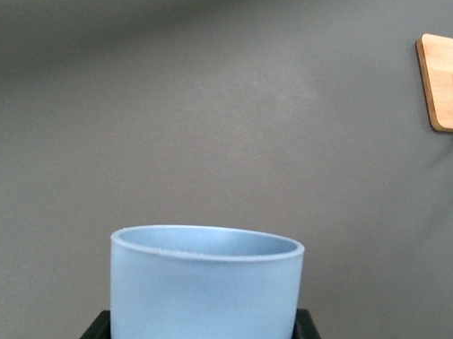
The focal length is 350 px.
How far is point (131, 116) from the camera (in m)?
0.402
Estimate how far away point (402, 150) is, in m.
0.494
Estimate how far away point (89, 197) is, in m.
0.370
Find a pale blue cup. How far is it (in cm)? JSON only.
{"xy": [204, 297], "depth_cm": 10.4}
